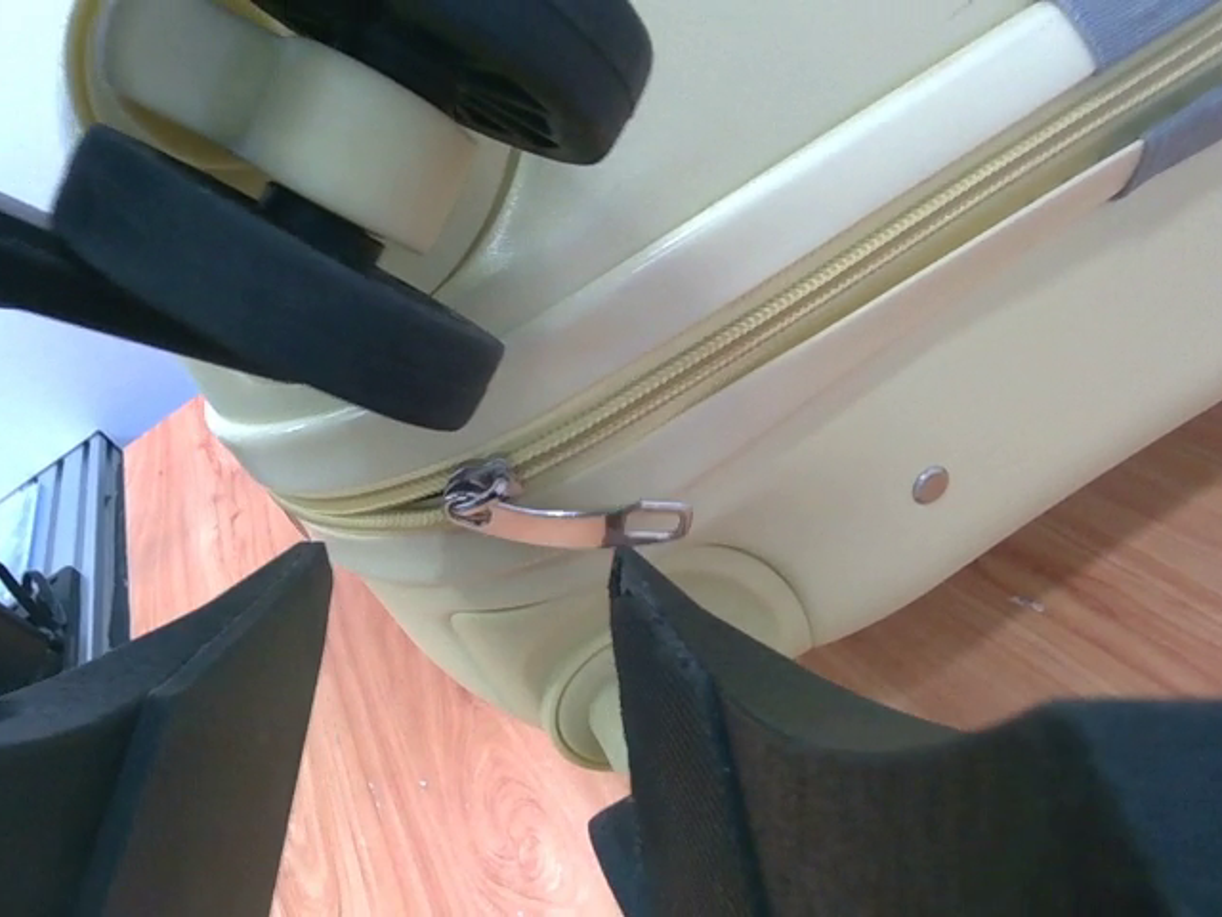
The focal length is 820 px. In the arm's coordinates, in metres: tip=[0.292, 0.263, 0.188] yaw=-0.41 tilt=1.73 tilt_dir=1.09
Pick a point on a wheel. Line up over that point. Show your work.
Wheel: at (251, 272)
Spot straight below the gripper: (461, 561)
Gap right in the image ≈ 0.017 m (measured in the arm's xy plane; from this camera angle, the point appears left of the landing spot)
Gap up in the image ≈ -0.034 m (measured in the arm's xy plane; from this camera angle, the point appears above the landing spot)
Image right, in the arm's axes = (cos(yaw), sin(yaw)) = (cos(-0.41), sin(-0.41)) = (0.917, -0.399)
Image up, in the arm's axes = (-sin(yaw), cos(yaw)) = (0.399, 0.917)
Move = gap right × image right + gap up × image up = 0.017 × (0.917, -0.399) + (-0.034) × (0.399, 0.917) = (0.002, -0.038) m
Goal = tip + move = (0.292, 0.263) + (0.002, -0.038) = (0.294, 0.225) m
Length of the move = √(0.002² + (-0.038)²) = 0.038 m
Already lined up (within 0.02 m)? 0.038 ≥ 0.02, so no
